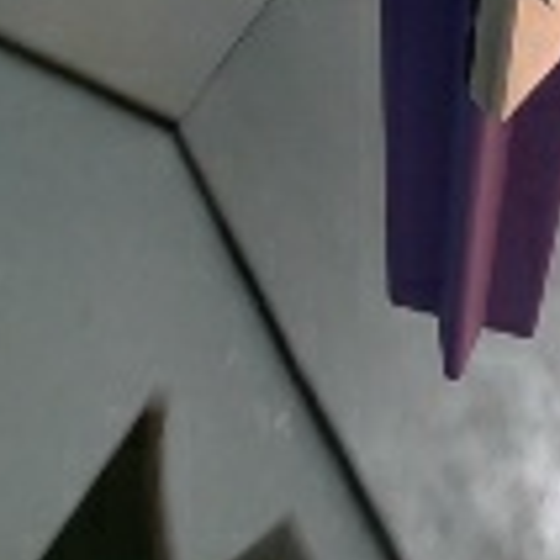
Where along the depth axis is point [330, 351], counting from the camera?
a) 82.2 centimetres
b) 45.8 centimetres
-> b) 45.8 centimetres
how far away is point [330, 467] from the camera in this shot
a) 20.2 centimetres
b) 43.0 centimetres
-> b) 43.0 centimetres
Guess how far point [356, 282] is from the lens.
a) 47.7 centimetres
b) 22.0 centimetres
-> a) 47.7 centimetres
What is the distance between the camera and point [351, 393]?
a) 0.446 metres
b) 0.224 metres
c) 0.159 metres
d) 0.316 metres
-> a) 0.446 metres
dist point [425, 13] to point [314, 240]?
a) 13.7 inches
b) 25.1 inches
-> a) 13.7 inches
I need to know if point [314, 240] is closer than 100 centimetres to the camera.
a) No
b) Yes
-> b) Yes
